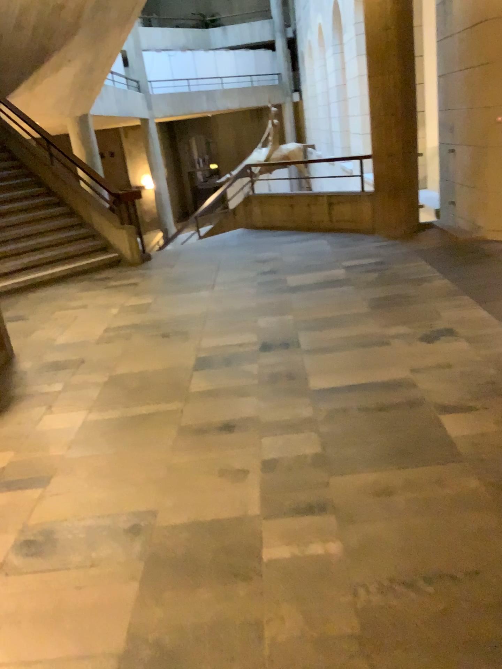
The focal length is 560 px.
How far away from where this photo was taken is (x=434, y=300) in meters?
4.39

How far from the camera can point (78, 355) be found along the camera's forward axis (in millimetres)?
4426

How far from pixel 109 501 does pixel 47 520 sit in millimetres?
277

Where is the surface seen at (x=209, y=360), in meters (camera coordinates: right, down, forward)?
(-0.29, 0.24, 3.94)

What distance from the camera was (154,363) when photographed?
406 centimetres

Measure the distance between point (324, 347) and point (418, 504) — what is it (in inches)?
68.2

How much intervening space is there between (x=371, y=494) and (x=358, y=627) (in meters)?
0.65

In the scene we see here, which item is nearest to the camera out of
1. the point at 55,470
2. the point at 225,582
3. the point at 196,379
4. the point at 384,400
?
the point at 225,582

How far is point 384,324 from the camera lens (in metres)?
4.09

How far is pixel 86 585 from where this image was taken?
2.07 meters

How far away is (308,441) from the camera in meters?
2.77

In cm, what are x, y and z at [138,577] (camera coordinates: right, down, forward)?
(-41, 93, 206)

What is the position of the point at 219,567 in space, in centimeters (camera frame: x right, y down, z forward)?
(-11, 88, 206)

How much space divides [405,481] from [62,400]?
2.31 meters

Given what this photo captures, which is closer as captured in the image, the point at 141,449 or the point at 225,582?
the point at 225,582

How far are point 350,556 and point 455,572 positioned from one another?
0.35m

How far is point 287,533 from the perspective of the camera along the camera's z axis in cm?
217

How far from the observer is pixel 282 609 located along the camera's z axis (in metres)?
1.84

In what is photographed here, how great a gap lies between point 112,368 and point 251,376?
112cm

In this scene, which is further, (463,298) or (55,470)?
(463,298)

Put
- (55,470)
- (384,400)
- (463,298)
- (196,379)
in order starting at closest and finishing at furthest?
(55,470), (384,400), (196,379), (463,298)

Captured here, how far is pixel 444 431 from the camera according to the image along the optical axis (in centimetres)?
267
